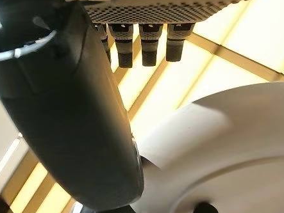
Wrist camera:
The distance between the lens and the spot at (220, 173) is 14cm.
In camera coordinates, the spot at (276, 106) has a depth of 14cm.
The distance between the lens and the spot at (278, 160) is 14cm.
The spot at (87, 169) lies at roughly 7cm from the camera.
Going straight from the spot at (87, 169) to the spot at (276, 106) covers 13cm.
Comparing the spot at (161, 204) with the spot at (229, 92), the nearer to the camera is the spot at (229, 92).
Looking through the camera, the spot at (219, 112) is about 14cm away.
